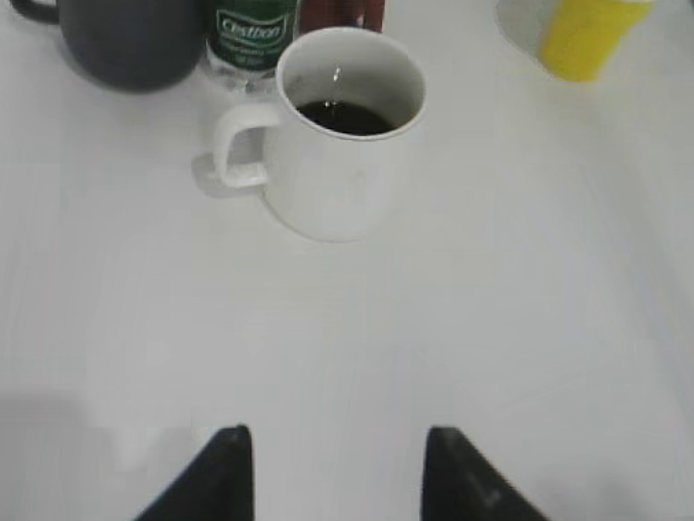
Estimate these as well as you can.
Query: How far ahead along the tool axis is the cup at x=327, y=173 from the TCP? Roughly is fine. Tell me briefly.
Result: 25 cm or so.
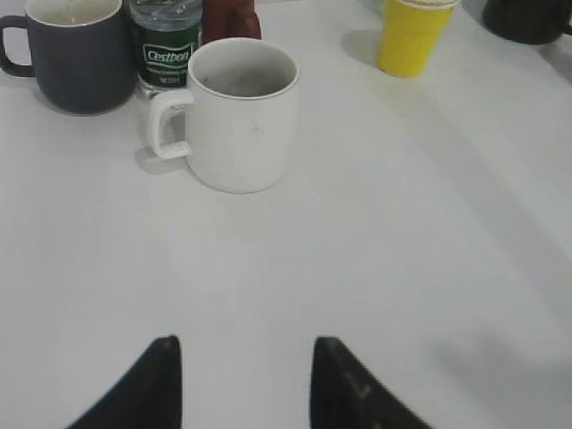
Query: How far ahead along the tool axis is the cup at x=240, y=100 from the TCP? Roughly is fine. Tell me briefly.
Result: 26 cm or so.
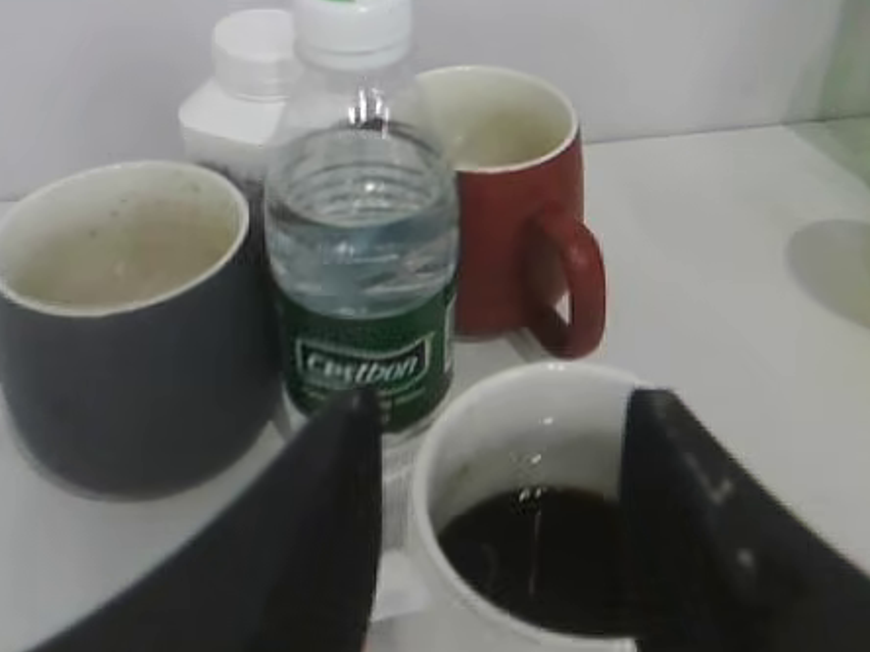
Query: How far ahead along the tool axis is the bottle at x=363, y=208 from the TCP? Roughly is fine. Tell me briefly.
Result: 16 cm or so.
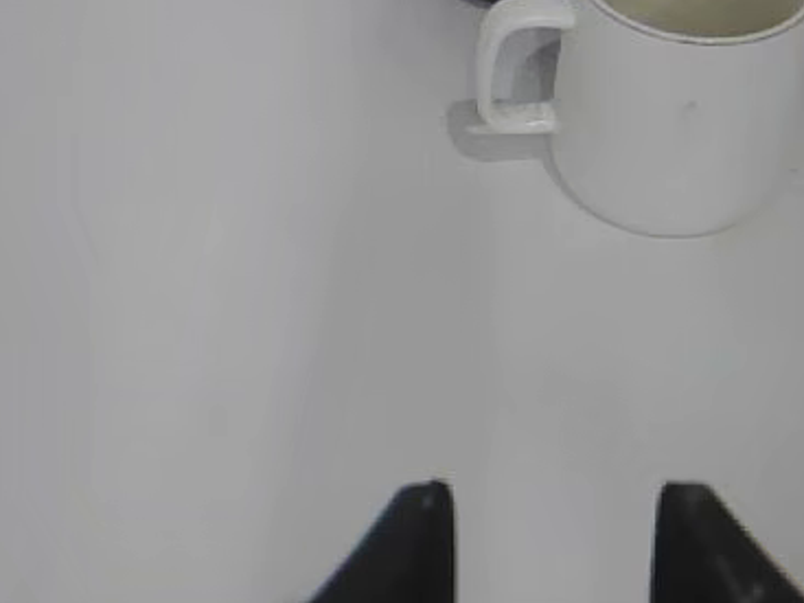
Query: How far ahead along the tool axis is the handle at x=513, y=14 from the TCP? Roughly is fine. Tell me briefly.
Result: 27 cm or so.
